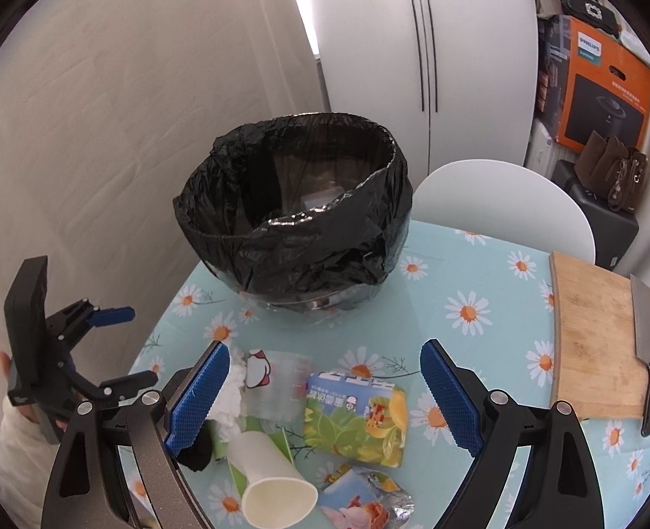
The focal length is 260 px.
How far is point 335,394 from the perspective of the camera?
0.232 metres

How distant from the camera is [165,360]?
13.18 inches

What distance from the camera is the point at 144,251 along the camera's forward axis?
1.733 feet

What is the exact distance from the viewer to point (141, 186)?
48.3 cm

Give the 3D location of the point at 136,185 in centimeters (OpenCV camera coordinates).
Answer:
(-43.0, -18.5, 47.0)

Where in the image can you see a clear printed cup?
[275, 388]

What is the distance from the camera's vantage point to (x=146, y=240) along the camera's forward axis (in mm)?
527

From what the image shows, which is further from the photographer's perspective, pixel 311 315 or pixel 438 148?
pixel 438 148

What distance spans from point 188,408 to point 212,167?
0.308m

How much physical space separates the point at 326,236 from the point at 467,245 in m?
0.293

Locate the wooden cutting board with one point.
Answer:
(596,335)

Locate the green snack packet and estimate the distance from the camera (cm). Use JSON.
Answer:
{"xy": [357, 415], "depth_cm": 22.1}

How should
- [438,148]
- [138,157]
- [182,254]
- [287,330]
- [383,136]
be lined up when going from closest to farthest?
[383,136], [287,330], [138,157], [182,254], [438,148]

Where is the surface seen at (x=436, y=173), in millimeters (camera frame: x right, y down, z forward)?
(203, -167, 430)

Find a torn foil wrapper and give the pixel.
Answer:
(365,501)

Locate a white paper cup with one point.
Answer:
(275, 484)

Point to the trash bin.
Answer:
(296,211)

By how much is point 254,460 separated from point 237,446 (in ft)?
0.137

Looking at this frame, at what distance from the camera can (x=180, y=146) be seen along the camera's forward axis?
55.1 centimetres

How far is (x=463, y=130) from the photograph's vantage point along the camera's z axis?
39.06 inches

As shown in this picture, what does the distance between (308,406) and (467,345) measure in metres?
0.199

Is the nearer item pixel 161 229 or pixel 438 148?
pixel 161 229

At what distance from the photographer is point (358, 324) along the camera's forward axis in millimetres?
324
